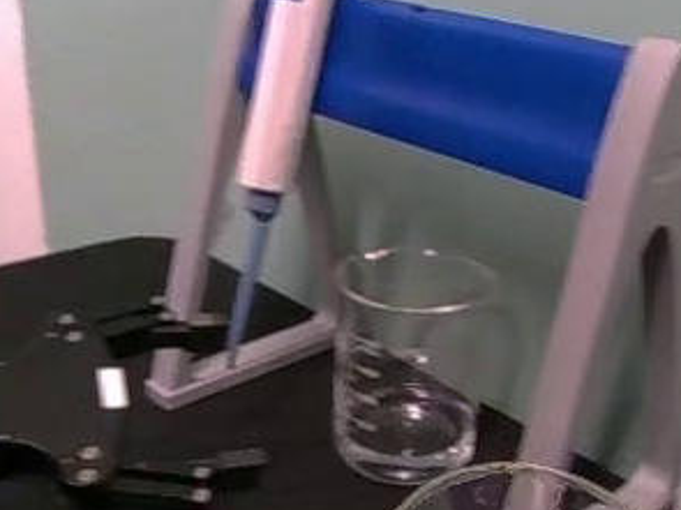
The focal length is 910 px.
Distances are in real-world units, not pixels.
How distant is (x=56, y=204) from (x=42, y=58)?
0.161 meters

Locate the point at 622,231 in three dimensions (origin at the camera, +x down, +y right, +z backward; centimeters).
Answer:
(-1.0, 11.7, -36.6)

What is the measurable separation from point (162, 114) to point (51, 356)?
495 mm

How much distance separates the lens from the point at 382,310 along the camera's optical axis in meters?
0.478

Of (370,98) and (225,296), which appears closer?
(370,98)

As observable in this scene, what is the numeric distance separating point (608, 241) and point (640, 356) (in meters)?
0.157

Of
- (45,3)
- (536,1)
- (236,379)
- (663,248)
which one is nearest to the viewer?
(663,248)

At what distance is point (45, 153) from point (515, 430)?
2.224 feet

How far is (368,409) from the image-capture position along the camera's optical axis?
512 millimetres

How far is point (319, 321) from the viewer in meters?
0.690

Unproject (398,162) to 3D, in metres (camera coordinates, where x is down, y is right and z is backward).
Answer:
(-0.063, 0.041, -0.627)

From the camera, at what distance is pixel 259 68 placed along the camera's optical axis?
499mm

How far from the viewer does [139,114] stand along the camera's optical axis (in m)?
0.874

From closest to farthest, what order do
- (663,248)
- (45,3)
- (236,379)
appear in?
1. (663,248)
2. (236,379)
3. (45,3)

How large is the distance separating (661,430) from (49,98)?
29.75 inches

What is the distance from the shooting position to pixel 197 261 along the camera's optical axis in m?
0.566

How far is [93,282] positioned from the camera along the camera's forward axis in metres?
0.766

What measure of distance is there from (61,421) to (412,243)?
0.325 meters

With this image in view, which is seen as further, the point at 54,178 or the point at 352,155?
the point at 54,178

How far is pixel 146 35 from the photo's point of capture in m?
0.831

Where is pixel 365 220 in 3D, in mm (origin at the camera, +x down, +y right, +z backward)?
(-25, 20, -669)

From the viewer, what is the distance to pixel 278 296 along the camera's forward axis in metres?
0.753
